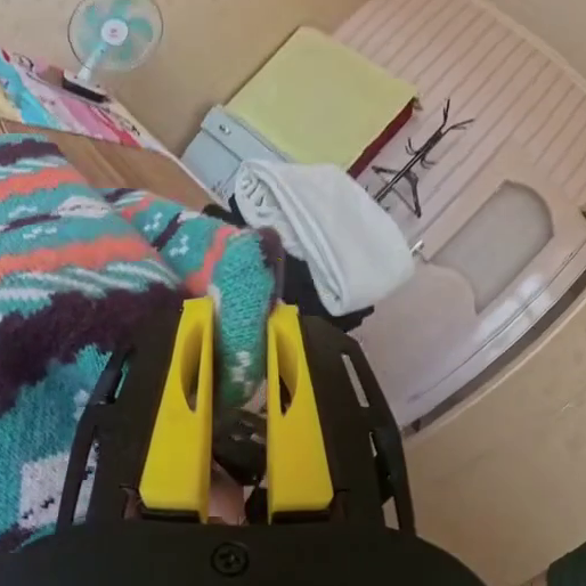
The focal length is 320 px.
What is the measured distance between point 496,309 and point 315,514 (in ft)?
9.905

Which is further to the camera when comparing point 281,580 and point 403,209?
point 403,209

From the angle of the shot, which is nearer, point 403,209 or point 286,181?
point 286,181

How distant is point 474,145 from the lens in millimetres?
2245

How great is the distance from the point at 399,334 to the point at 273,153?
6.037 feet

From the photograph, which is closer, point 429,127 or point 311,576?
point 311,576

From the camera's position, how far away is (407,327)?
2769 millimetres

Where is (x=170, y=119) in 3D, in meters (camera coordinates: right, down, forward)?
(-0.868, -1.306, 2.073)

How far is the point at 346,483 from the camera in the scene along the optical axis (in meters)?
0.065

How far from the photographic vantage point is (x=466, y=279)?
256.0 cm

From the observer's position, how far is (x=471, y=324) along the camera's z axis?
2.608m

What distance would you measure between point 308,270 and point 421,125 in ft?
7.580

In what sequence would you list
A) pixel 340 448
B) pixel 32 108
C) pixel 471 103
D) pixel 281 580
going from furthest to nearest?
pixel 471 103 > pixel 32 108 > pixel 340 448 > pixel 281 580

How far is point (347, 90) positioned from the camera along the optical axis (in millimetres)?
2184

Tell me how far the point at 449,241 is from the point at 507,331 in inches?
37.09

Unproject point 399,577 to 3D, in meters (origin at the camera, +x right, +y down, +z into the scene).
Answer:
(0.021, 0.050, 0.043)

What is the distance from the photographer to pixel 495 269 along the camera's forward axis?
8.011ft

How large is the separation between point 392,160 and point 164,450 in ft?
9.086

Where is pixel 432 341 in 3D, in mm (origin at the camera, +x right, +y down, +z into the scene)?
(1251, 414, 2725)

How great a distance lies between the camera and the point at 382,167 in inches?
97.80

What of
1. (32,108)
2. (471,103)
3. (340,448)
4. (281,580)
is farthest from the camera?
(471,103)

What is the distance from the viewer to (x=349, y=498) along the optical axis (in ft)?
0.203

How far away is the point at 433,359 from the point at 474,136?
191.6 centimetres
